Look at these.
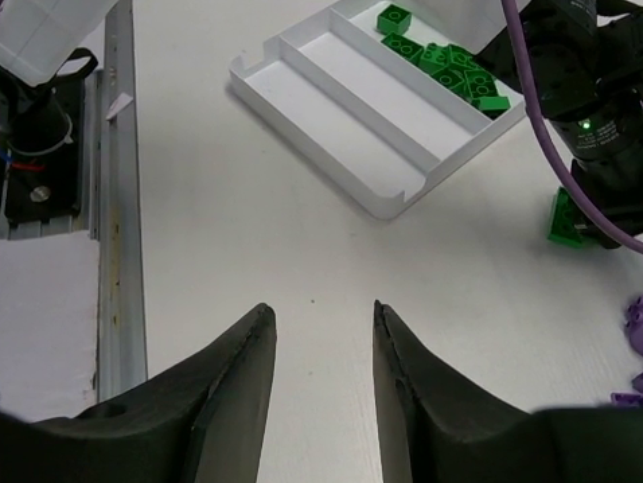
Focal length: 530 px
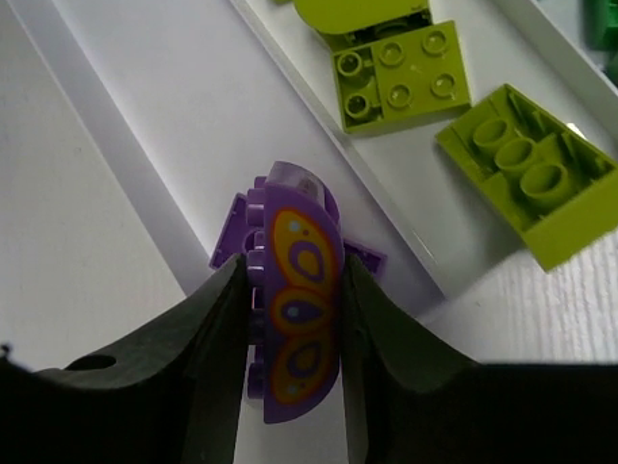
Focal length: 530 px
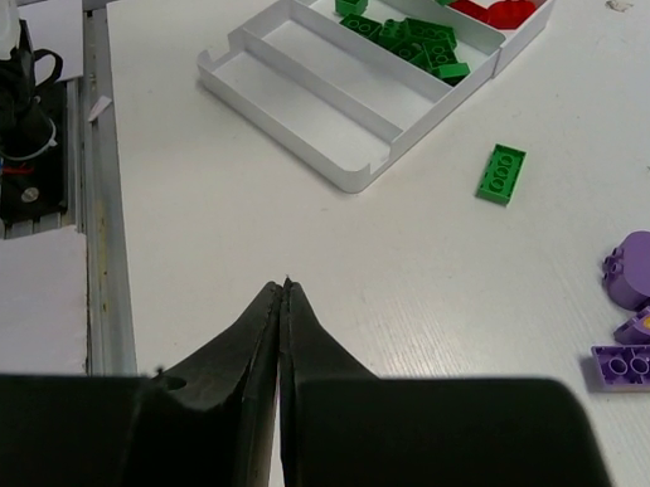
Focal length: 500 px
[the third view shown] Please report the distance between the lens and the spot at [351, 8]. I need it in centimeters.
62.9 cm.

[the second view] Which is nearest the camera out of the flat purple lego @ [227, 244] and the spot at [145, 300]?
The flat purple lego @ [227, 244].

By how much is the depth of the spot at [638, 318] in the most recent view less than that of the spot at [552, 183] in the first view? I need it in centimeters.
14.2 cm.

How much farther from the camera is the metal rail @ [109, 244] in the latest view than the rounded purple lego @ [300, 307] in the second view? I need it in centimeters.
36.5 cm.

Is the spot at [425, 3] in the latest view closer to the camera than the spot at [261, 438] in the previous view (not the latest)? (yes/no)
No.

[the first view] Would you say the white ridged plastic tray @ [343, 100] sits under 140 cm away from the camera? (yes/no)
Yes.

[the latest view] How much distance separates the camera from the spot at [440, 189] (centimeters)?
50.6 cm.

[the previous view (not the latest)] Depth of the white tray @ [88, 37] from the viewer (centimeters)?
25.9 cm.

